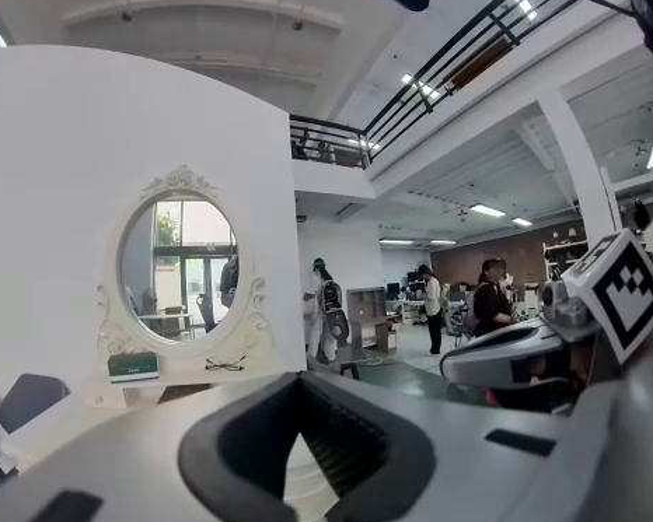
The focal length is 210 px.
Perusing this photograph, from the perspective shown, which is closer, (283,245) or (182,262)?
(182,262)

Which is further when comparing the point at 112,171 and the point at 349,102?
the point at 349,102

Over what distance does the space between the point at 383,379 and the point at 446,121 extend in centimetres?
293.1

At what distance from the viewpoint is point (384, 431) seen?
52 millimetres

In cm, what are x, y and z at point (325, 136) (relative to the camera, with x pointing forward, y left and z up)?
(317.5, -3.1, 201.7)

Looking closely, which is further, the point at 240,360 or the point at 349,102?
the point at 349,102

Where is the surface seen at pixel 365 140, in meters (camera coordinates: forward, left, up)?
(3.459, -0.710, 2.099)

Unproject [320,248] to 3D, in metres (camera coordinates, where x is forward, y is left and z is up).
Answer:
(3.798, 0.110, 0.228)

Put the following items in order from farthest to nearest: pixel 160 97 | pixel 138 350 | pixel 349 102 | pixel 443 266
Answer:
pixel 443 266, pixel 349 102, pixel 160 97, pixel 138 350

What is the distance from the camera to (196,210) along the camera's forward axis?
722mm

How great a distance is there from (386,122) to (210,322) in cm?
355.6

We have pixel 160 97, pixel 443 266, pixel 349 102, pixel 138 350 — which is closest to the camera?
pixel 138 350

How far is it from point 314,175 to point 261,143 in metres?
1.950

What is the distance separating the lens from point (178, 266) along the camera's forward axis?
0.670 m

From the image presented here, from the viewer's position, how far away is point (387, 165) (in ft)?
9.428

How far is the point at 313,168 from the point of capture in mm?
2739

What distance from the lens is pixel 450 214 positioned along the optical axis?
431.8cm

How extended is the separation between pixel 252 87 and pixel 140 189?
4694 millimetres

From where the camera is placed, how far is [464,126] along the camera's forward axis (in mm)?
1735

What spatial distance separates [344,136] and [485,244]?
14.569ft

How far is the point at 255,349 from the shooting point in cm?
71.2

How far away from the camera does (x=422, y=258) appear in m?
5.462

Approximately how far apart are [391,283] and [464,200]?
7.761 feet
